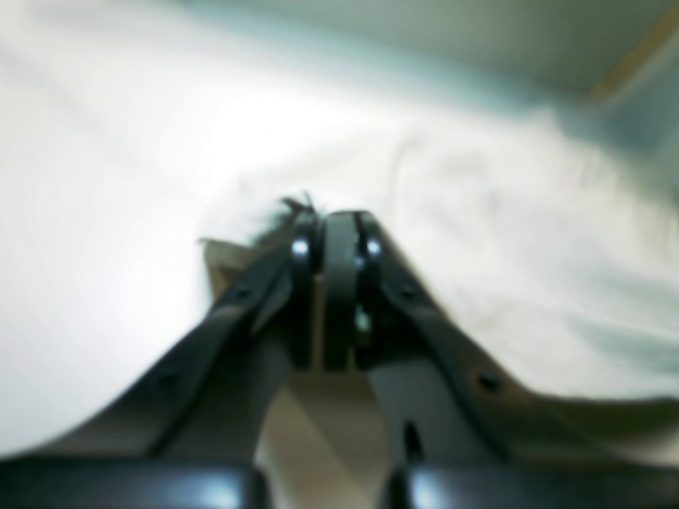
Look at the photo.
what depth is pixel [181, 100] at
Measure in centimeters. 40.3
I need to know: is pixel [464, 353] nearer the camera than pixel [494, 122] is? Yep
What's the camera depth reading for pixel [347, 267]? Measure in centimeters. 10.0
Give the depth of pixel [108, 347] relative to the camera. Measure in centimeters. 26.3
How far is pixel [431, 122] from me, looking through this camera? Measure in centimeters. 51.6
What is the distance between the camera and pixel [460, 41]? Measure in centimeters. 58.2
